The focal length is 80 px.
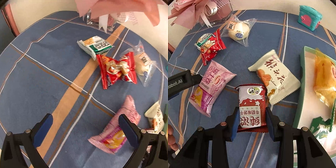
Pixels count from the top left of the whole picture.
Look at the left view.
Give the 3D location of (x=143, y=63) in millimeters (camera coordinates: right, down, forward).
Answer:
(138, -51, 142)

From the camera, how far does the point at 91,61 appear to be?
178 mm

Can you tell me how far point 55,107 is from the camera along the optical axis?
0.14 meters

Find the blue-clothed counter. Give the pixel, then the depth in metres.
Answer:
[34, 72], 0.162 metres

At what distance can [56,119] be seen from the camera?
0.424ft

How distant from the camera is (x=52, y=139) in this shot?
4.49 inches

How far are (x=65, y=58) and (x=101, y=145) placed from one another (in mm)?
189

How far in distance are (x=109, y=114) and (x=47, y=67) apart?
168mm

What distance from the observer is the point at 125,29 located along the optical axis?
0.27 metres

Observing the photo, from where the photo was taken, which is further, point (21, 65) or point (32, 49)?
point (32, 49)

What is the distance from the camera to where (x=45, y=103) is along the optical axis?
138 mm

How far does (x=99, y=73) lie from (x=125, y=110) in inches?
3.68

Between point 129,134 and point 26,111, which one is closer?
point 129,134

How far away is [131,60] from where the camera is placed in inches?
5.50

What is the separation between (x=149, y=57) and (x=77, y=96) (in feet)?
0.95

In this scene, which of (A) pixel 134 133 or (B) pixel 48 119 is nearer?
(A) pixel 134 133

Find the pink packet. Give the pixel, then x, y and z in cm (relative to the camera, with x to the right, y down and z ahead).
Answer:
(117, 129), at (5.1, 6.7, 9.7)

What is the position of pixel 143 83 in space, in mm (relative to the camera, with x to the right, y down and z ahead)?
(159, -5, 168)

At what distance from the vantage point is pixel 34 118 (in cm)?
12.5
